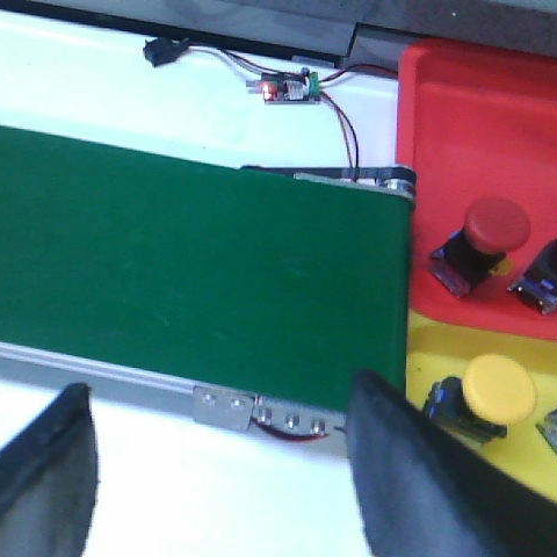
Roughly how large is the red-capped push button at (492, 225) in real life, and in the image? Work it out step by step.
Real size: about 3.8 cm
Edge pixels: (464, 225), (529, 225)
Size in the image = 529 - 464 = 65 px
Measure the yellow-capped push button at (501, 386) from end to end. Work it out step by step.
Real size: about 3.6 cm
Edge pixels: (485, 419), (514, 361)
Size in the image = sqrt((514 - 485)^2 + (419 - 361)^2) = 65 px
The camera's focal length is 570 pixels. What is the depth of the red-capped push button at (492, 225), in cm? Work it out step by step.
Depth = focal length * real size / size in the image = 570 * 3.8 / 65 = 33.3 cm
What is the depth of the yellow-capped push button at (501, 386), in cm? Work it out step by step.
Depth = focal length * real size / size in the image = 570 * 3.6 / 65 = 31.6 cm
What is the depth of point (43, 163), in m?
0.366
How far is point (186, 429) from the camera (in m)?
0.358
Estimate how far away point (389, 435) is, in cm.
8.8
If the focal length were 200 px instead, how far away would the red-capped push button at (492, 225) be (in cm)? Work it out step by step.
Depth = focal length * real size / size in the image = 200 * 3.8 / 65 = 11.7 cm
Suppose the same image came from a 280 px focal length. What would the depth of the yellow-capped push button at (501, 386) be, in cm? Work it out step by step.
Depth = focal length * real size / size in the image = 280 * 3.6 / 65 = 15.5 cm
